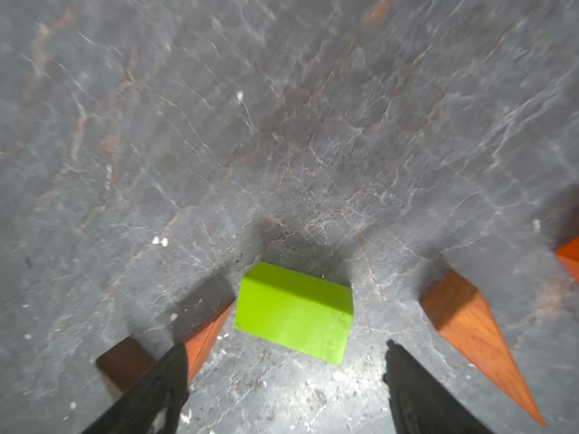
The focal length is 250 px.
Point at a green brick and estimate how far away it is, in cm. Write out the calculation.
Location: (295, 309)
Edges: (239, 294), (350, 328)
Size in the image = √((350 - 239)² + (328 - 294)²) = 116 px
Actual size ≈ 6.0 cm
Depth = focal length × actual size / size in the image = 250 × 6.0 / 116 = 12.9 cm
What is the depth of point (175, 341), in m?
0.182
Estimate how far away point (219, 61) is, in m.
0.152
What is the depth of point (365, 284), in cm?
14.8
